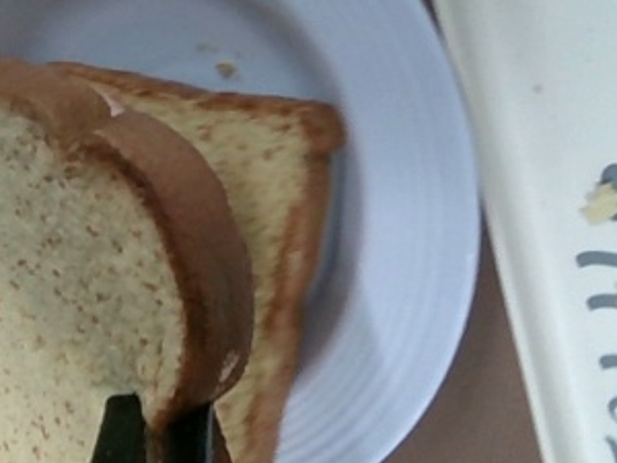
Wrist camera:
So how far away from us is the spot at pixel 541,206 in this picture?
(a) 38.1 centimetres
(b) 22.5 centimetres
(b)
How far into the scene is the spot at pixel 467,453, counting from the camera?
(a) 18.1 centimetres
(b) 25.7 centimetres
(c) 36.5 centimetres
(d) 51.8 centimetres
(b)
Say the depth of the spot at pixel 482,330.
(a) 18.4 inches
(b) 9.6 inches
(b)
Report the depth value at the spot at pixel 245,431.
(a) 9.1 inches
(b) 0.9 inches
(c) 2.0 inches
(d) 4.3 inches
(a)
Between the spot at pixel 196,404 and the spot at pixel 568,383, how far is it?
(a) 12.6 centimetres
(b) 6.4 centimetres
(a)
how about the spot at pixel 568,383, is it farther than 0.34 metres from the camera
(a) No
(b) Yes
(a)
